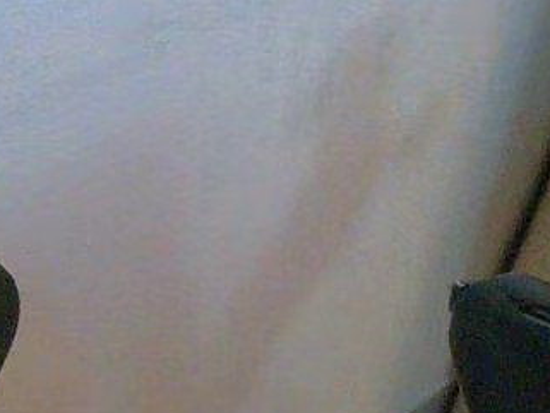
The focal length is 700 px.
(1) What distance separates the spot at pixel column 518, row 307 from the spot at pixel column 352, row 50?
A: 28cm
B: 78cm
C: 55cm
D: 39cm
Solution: A
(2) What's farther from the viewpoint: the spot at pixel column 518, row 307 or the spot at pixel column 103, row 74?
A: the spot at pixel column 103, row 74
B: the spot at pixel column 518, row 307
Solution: A
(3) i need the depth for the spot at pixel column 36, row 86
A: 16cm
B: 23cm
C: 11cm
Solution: B
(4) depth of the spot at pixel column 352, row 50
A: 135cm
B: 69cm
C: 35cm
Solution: C
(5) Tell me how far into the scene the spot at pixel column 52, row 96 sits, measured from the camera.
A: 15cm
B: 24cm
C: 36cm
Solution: B
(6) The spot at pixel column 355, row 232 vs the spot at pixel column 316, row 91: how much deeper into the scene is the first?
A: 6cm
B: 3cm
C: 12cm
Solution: C
